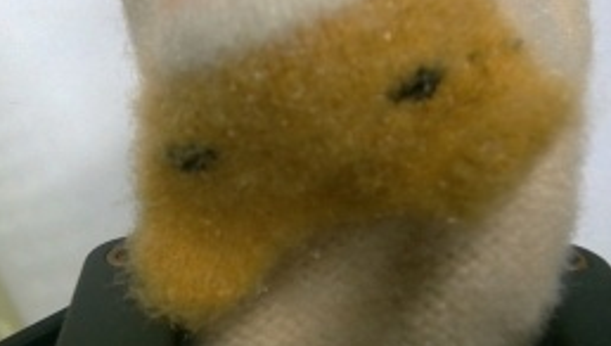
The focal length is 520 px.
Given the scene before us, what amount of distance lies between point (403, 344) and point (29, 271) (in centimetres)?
17.7

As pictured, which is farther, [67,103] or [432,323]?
[67,103]

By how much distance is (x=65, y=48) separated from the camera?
0.222m

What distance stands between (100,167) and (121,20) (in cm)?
6.9

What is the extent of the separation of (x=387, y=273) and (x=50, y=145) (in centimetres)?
18.8

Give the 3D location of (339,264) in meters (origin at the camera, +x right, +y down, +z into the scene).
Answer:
(0.004, 0.011, 0.061)

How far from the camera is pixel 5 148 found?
0.207 metres

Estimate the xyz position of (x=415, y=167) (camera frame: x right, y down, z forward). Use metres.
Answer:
(0.012, -0.001, 0.056)

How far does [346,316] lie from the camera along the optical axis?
2.41 inches

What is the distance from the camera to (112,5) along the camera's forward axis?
230 mm

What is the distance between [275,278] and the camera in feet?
0.202

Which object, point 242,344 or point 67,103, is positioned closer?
point 242,344

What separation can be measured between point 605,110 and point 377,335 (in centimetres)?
20.7

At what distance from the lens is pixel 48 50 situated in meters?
0.222

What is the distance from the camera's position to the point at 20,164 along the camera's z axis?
20.5cm

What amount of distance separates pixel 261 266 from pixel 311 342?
11 mm

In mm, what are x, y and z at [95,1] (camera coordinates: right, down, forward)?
(-95, -78, 231)

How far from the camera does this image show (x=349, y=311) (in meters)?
0.061

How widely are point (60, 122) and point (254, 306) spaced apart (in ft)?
0.596

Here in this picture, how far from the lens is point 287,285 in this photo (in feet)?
0.202
